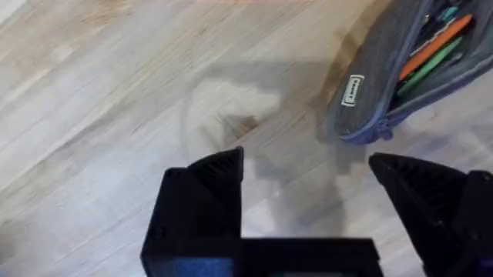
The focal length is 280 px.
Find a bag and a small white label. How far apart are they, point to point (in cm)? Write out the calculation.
Bag: at (377, 73), depth: about 31.0 cm
Small white label: at (353, 89), depth: about 33.3 cm
Offset in the image plane: about 2.2 cm
Depth offset = 33.3 - 31.0 = 2.3 cm
Straight-line distance = sqrt(offset in the image plane^2 + depth offset^2) = sqrt(2.2^2 + 2.3^2) = 3.2 cm
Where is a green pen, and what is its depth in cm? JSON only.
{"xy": [433, 65], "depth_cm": 33.5}
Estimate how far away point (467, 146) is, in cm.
37.2
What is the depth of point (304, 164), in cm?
38.8
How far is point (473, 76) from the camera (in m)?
0.276
